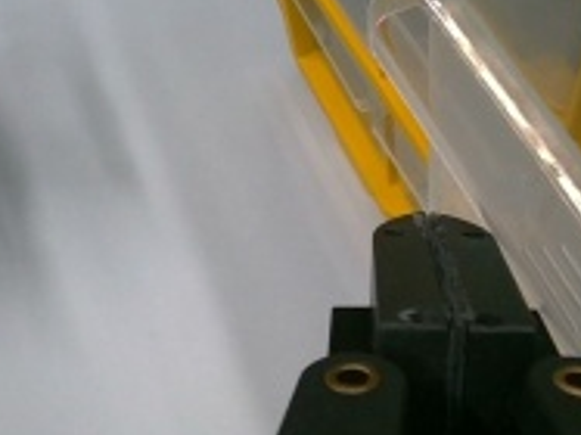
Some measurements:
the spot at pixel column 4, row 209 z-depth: 18.7 inches.
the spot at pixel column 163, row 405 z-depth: 15.3 inches.
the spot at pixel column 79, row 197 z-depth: 18.5 inches.
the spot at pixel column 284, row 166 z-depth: 18.0 inches.
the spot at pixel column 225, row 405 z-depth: 15.1 inches.
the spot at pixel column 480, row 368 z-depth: 3.1 inches.
